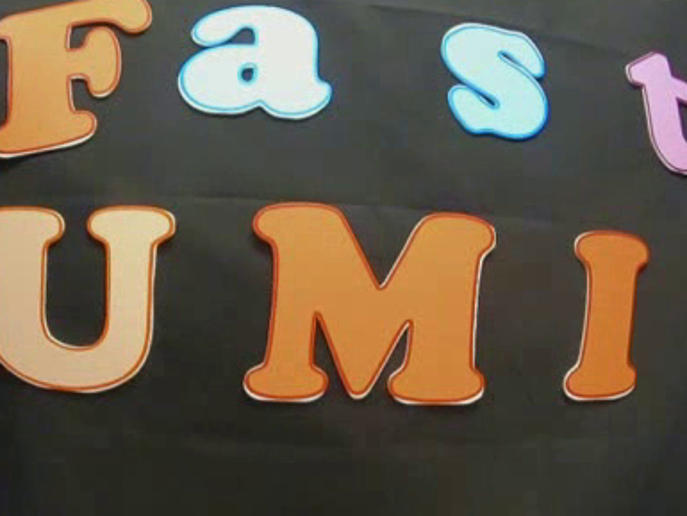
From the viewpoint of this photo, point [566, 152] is 37.7 inches away.
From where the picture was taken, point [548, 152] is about 37.4 inches away.
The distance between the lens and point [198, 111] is 33.5 inches.
